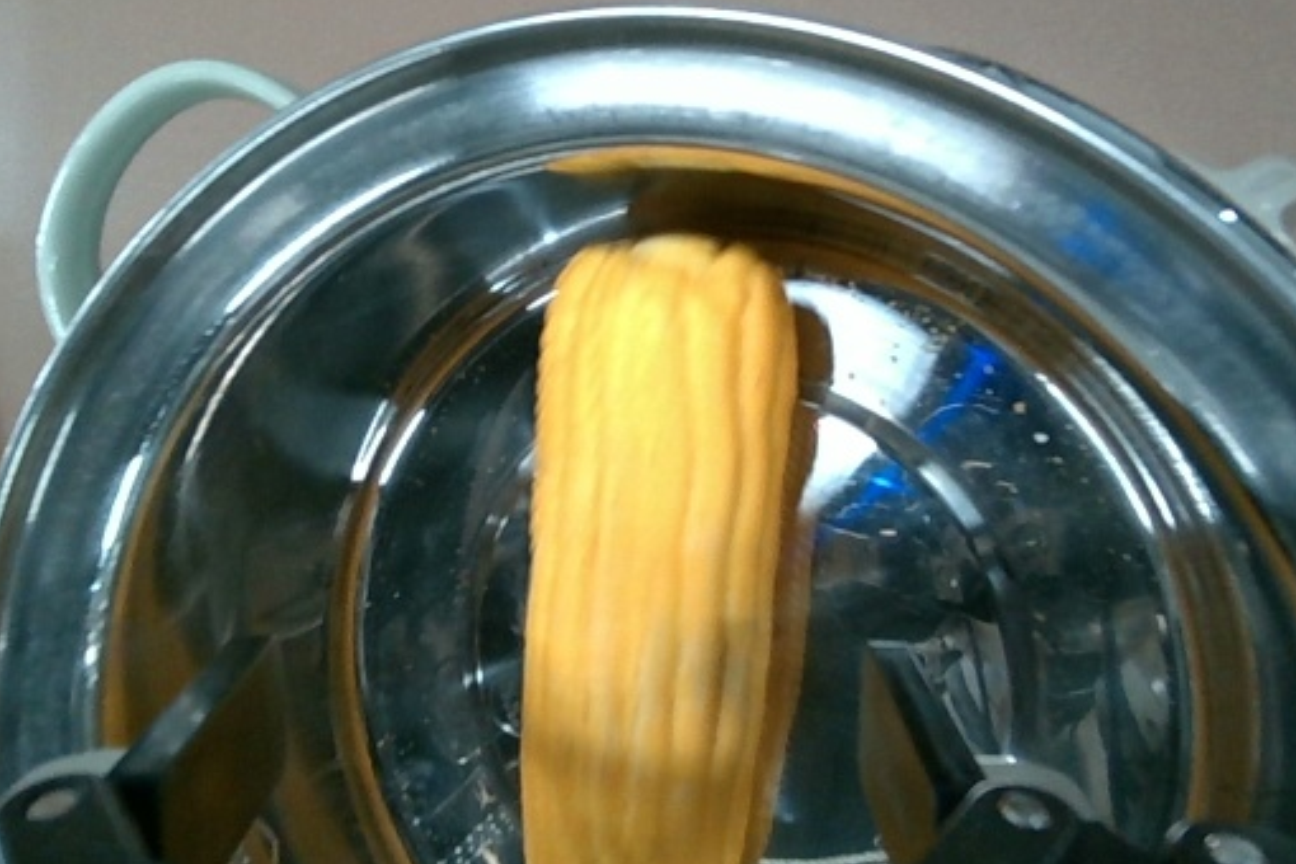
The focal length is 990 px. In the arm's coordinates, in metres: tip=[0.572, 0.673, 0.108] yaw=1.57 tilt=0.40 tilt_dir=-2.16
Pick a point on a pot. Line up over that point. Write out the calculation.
Pot: pixel (1129, 481)
Where the gripper would land: (608, 650)
Offset right in the image ≈ 0.091 m
Offset up in the image ≈ 0.027 m
Image right, in the arm's axes = (cos(yaw), sin(yaw)) = (cos(1.57), sin(1.57)) = (0.001, 1.000)
Image up, in the arm's axes = (-sin(yaw), cos(yaw)) = (-1.000, 0.001)
Move = offset right × image right + offset up × image up = 0.091 × (0.001, 1.000) + 0.027 × (-1.000, 0.001) = (-0.027, 0.091) m
Target = tip + move = (0.572, 0.673) + (-0.027, 0.091) = (0.545, 0.764) m
Length of the move = √((-0.027)² + 0.091²) = 0.095 m
Already lined up (within 0.02 m)? 0.095 ≥ 0.02, so no
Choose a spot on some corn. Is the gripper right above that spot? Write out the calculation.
Corn: pixel (667, 598)
Where the gripper would land: (608, 650)
Offset right in the image ≈ 0.011 m
Offset up in the image ≈ 0.009 m
Image right, in the arm's axes = (cos(yaw), sin(yaw)) = (cos(1.57), sin(1.57)) = (0.001, 1.000)
Image up, in the arm's axes = (-sin(yaw), cos(yaw)) = (-1.000, 0.001)
Move = offset right × image right + offset up × image up = 0.011 × (0.001, 1.000) + 0.009 × (-1.000, 0.001) = (-0.009, 0.011) m
Target = tip + move = (0.572, 0.673) + (-0.009, 0.011) = (0.563, 0.684) m
Length of the move = √((-0.009)² + 0.011²) = 0.014 m
Lined up (within 0.02 m)? 0.014 < 0.02, so yes
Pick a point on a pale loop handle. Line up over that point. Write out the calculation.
Pale loop handle: pixel (123, 125)
Where the gripper would land: (608, 650)
Offset right in the image ≈ -0.089 m
Offset up in the image ≈ 0.099 m
Image right, in the arm's axes = (cos(yaw), sin(yaw)) = (cos(1.57), sin(1.57)) = (0.001, 1.000)
Image up, in the arm's axes = (-sin(yaw), cos(yaw)) = (-1.000, 0.001)
Move = offset right × image right + offset up × image up = -0.089 × (0.001, 1.000) + 0.099 × (-1.000, 0.001) = (-0.099, -0.089) m
Target = tip + move = (0.572, 0.673) + (-0.099, -0.089) = (0.473, 0.584) m
Length of the move = √((-0.099)² + (-0.089)²) = 0.133 m
Already lined up (within 0.02 m)? 0.133 ≥ 0.02, so no
